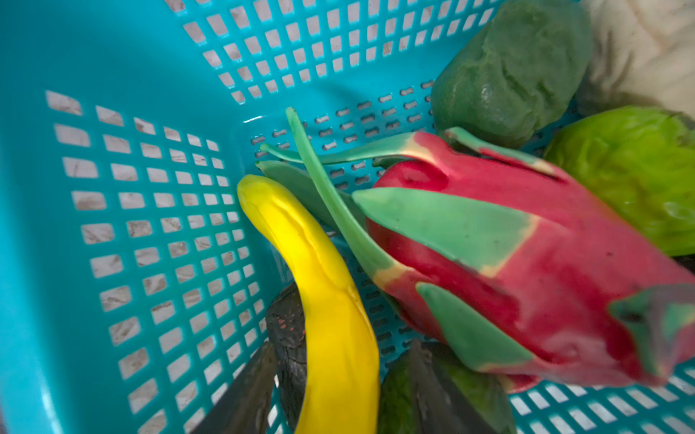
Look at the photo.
| distance from camera to pixel (61, 379) | 6.4 cm |
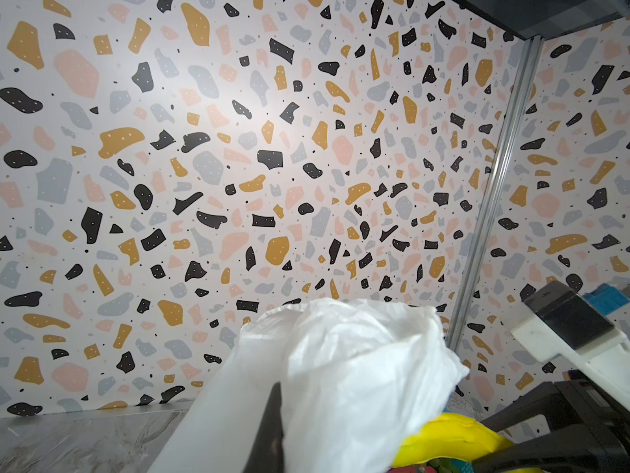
| distance from camera to pixel (123, 382) | 49.7 cm |
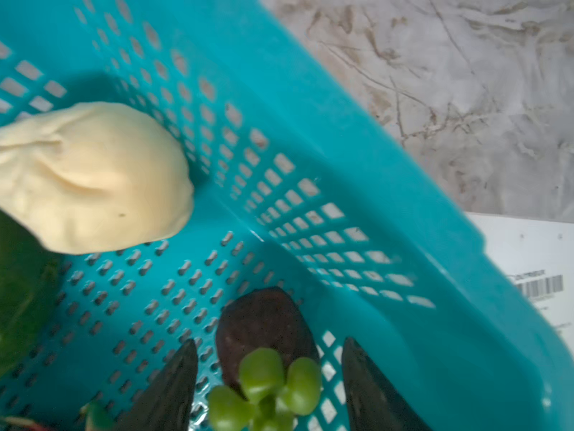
| distance from camera to pixel (207, 86) | 6.9 cm |
